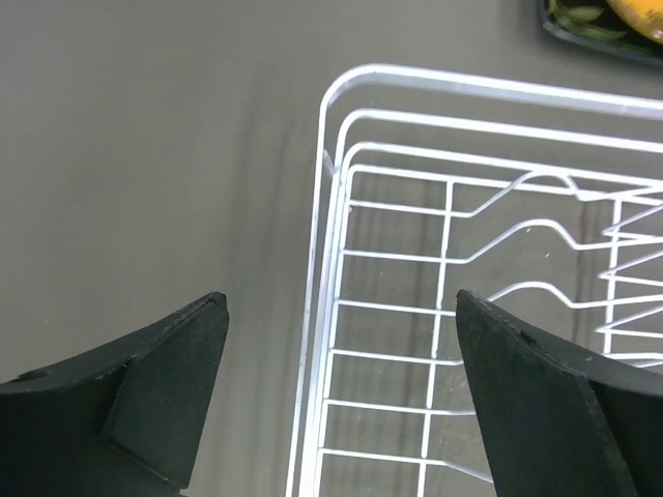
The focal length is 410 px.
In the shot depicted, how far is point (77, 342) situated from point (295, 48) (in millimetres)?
235

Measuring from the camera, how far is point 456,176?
268 millimetres

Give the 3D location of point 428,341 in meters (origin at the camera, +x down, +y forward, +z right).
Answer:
(0.060, 0.264, 0.060)

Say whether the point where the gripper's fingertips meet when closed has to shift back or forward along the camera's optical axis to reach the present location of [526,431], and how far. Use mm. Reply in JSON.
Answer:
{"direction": "back", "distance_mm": 58}

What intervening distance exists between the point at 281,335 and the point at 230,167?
113 mm

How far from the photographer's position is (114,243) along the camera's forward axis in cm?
25.5

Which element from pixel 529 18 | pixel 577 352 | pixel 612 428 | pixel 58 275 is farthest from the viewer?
pixel 529 18

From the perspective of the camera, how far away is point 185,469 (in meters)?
0.11

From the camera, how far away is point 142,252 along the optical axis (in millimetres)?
256

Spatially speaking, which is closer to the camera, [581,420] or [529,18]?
[581,420]

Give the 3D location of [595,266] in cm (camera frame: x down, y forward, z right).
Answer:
(1.2, 27.2, 17.5)

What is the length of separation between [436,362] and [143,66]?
0.867 ft

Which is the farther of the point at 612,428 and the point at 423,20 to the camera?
the point at 423,20

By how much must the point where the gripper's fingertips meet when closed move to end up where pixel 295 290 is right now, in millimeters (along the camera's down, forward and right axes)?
(7, 111, -27)

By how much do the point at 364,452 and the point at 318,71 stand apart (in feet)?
0.82

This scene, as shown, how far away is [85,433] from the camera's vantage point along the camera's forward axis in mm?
68

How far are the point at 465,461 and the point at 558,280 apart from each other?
0.443 feet

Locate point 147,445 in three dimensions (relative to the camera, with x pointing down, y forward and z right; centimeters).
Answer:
(4.4, 9.0, -4.2)

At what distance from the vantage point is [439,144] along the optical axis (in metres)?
0.27

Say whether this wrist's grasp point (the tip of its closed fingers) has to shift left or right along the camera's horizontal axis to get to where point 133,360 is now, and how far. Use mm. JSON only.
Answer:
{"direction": "left", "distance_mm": 44}

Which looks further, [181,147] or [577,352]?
[181,147]

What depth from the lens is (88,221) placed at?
0.25 m

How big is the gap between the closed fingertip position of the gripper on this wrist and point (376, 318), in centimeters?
11.9

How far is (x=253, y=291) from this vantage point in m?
0.26

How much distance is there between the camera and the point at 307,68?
0.870ft

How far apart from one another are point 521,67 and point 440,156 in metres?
0.08

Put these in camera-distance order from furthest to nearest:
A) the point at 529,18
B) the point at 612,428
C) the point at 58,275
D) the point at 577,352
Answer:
the point at 529,18 → the point at 58,275 → the point at 577,352 → the point at 612,428
